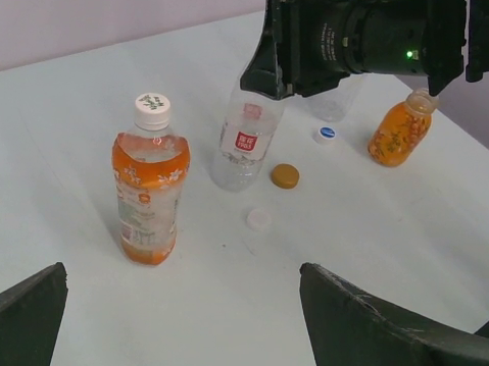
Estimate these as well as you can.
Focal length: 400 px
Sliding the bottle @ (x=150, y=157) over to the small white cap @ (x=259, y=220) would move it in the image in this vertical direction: down.
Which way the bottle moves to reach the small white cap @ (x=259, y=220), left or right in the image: right.
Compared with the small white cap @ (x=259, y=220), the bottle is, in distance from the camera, closer.
